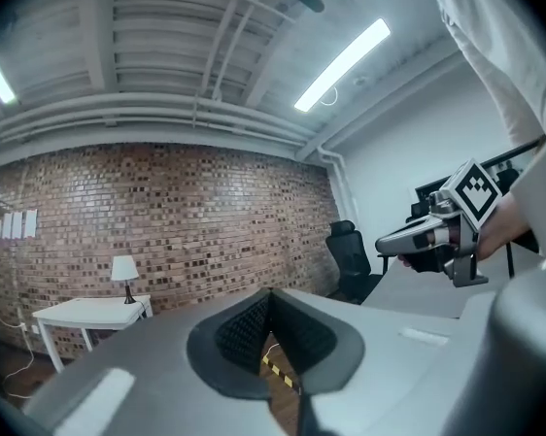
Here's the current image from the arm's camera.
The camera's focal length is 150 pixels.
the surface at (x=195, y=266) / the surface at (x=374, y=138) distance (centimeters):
302.3
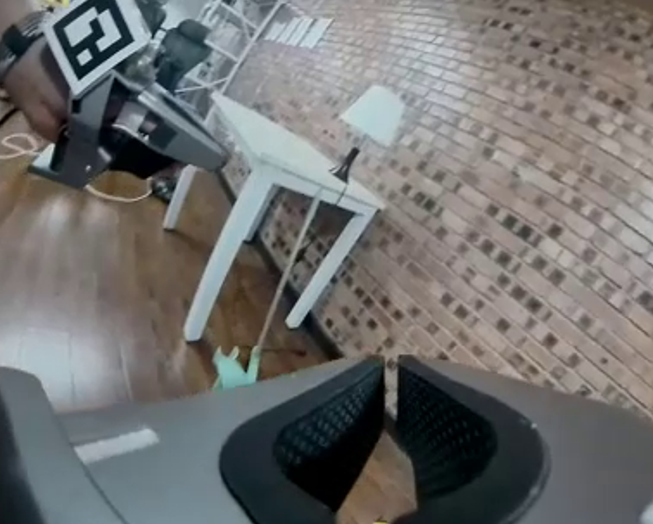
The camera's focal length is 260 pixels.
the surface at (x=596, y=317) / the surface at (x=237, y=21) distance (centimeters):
386.4
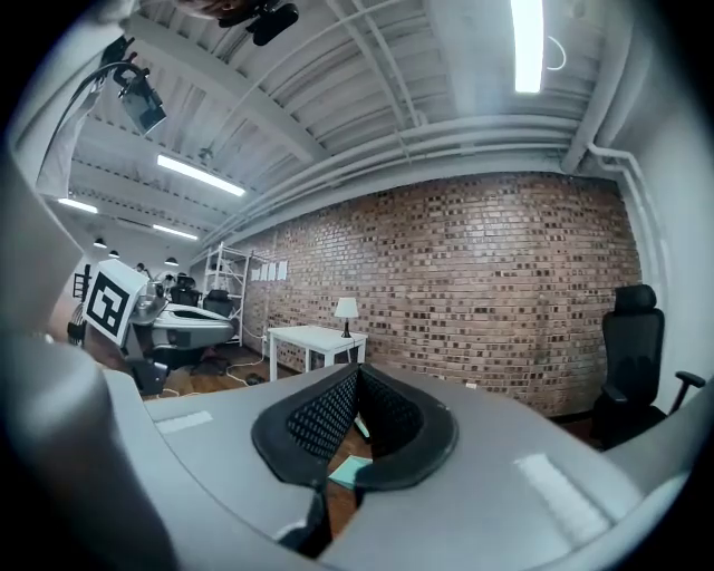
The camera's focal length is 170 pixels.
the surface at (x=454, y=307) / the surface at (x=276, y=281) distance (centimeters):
238.9
